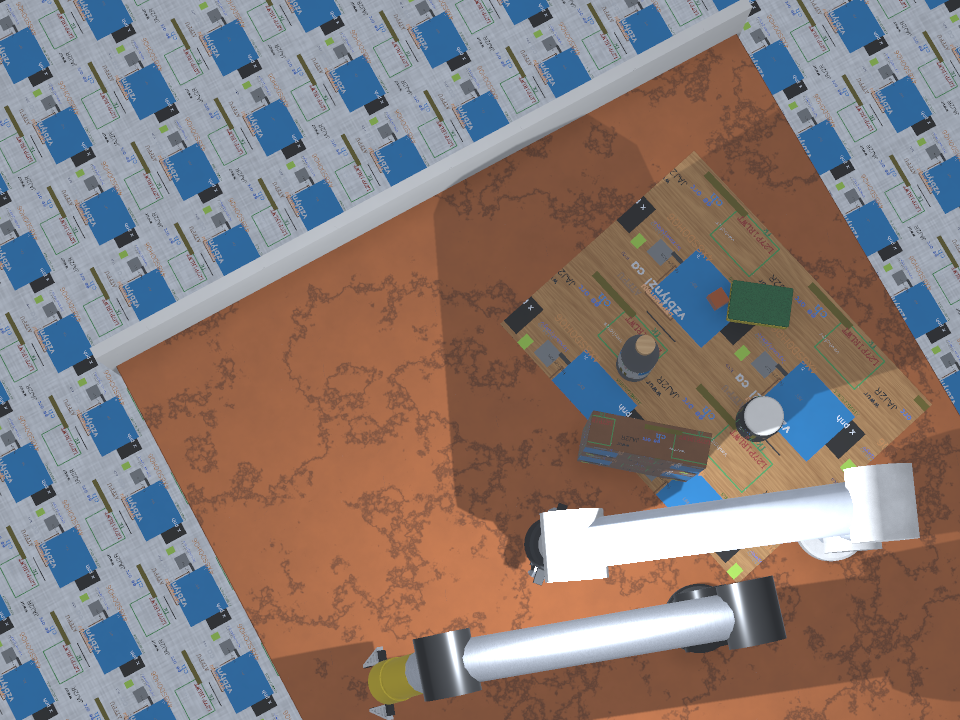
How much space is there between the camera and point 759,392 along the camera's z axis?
10.524 ft

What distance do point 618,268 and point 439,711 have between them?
2.605 feet

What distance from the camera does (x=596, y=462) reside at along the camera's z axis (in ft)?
10.326

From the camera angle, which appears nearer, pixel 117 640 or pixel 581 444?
pixel 581 444

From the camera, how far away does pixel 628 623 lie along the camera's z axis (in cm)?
278.6

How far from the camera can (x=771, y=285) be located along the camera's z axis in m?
3.203

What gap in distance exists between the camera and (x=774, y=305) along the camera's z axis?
3.198m

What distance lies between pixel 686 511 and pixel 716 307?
65.7 cm

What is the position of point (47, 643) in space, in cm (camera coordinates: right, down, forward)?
(-88.8, 58.2, 394.1)

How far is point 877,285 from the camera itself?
10.608 ft

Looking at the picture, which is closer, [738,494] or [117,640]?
[738,494]

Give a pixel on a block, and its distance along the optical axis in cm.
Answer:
(718,298), 320.2 cm

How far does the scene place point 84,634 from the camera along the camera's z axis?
3944 millimetres

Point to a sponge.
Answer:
(759,304)

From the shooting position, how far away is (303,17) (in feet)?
13.521

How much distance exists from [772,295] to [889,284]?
3.029ft

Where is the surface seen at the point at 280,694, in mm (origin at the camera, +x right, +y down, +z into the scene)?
(-408, 684, 3927)

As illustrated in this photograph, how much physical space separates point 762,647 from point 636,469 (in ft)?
1.182
